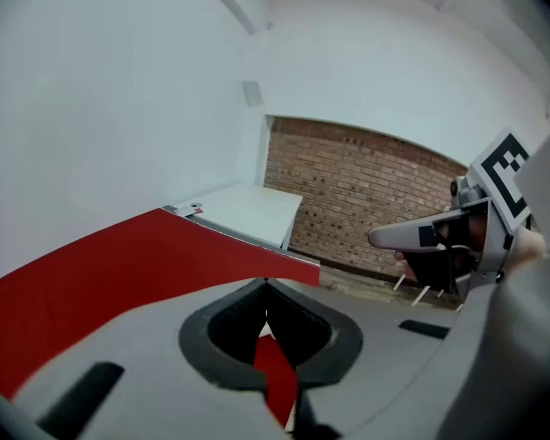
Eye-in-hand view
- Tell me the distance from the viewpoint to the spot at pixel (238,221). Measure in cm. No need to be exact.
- 72 cm or so.
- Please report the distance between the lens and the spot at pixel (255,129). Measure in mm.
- Depth: 1188 mm.
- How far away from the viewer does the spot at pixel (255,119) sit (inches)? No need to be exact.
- Looks like 45 in.
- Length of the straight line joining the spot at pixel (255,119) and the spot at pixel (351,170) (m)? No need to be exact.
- Roughly 1.00 m in a straight line.
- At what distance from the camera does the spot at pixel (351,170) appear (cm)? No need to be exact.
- Maybe 130 cm.
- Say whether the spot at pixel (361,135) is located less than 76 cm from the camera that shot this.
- No.
